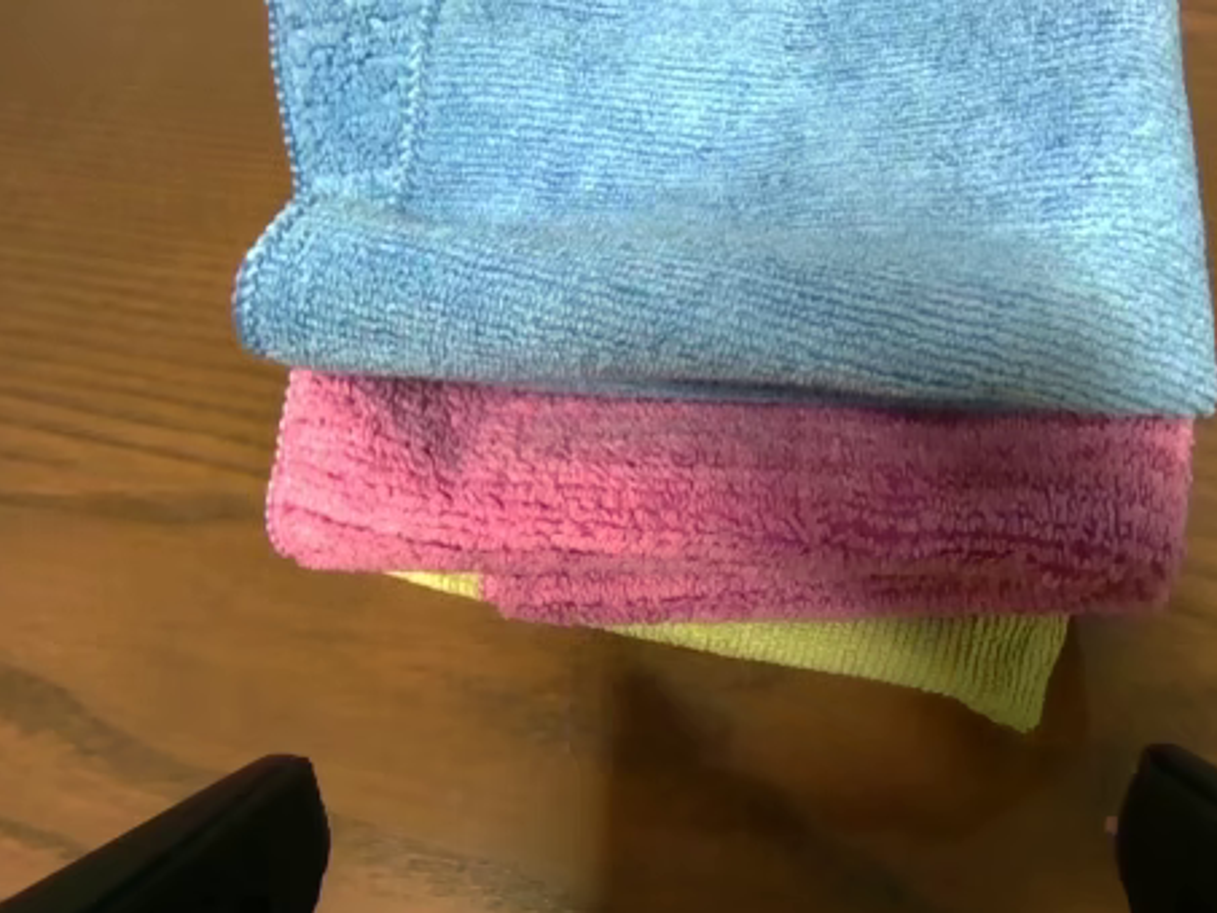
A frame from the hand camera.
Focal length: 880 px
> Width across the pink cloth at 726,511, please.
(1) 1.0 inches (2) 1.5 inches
(2) 1.5 inches
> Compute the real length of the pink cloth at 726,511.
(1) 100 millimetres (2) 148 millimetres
(2) 148 millimetres
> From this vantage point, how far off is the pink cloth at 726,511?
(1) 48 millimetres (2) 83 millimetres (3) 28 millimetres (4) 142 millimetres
(4) 142 millimetres
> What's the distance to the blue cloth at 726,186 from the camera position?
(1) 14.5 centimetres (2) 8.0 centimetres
(1) 14.5 centimetres
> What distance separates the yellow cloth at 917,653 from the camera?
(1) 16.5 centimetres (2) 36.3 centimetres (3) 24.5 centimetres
(1) 16.5 centimetres
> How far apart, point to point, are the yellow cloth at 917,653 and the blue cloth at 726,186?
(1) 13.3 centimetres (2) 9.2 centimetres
(2) 9.2 centimetres
